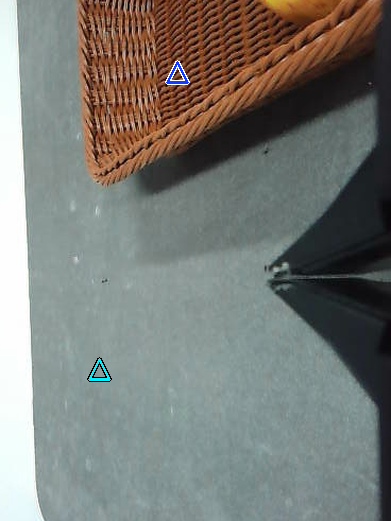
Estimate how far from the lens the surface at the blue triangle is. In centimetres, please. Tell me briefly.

Looking through the camera, the surface at the blue triangle is about 36.7 centimetres away.

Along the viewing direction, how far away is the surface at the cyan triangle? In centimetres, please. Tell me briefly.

The surface at the cyan triangle sits 51.1 centimetres from the camera.

